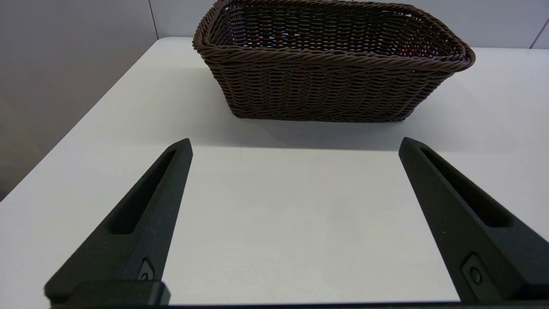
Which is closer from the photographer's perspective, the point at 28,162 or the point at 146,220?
the point at 146,220

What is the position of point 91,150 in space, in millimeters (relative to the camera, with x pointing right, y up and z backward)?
(-208, 8, -304)

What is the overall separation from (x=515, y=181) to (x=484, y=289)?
11.15 inches

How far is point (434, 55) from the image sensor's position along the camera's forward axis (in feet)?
1.110

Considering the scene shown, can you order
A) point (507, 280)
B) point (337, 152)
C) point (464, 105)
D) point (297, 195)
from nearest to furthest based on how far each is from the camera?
point (507, 280) < point (297, 195) < point (337, 152) < point (464, 105)

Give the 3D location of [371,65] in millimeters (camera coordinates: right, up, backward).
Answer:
(90, 90, -268)

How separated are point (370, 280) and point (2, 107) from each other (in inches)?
36.89

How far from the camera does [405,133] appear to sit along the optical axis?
1.127 feet

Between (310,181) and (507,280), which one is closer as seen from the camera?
(507,280)

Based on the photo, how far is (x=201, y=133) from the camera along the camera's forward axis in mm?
331

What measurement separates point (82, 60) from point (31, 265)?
573 millimetres

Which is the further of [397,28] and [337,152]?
[397,28]

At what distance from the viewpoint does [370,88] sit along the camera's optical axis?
0.987ft

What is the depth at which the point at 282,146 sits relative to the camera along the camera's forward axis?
0.316 meters

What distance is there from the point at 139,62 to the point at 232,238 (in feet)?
1.326

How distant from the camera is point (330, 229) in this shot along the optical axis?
9.18 inches

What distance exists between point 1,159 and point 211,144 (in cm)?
89.3

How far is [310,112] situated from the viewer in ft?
1.123

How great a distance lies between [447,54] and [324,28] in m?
0.184

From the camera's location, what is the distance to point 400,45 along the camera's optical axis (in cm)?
41.3

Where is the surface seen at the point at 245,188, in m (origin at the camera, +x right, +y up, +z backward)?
(-0.032, -0.029, -0.267)

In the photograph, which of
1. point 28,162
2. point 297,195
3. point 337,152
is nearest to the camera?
point 297,195

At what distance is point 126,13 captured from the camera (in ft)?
1.821
